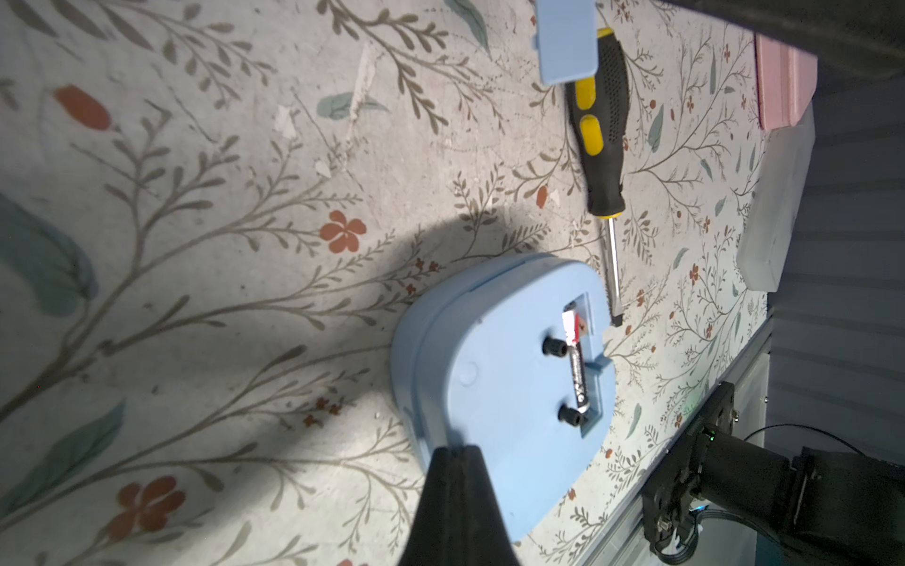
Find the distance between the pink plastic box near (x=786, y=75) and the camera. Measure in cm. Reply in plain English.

Roughly 30.6 centimeters.

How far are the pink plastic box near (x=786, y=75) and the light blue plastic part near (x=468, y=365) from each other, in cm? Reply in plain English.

The distance is about 43.9 centimeters.

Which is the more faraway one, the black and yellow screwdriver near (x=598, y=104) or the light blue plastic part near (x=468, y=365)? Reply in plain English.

The black and yellow screwdriver is more distant.

